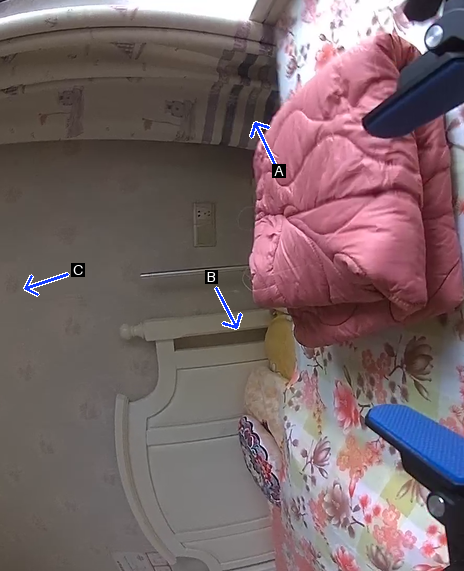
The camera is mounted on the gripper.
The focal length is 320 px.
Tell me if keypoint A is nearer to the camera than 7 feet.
Yep.

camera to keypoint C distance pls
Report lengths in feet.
4.0

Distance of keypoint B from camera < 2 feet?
Nope.

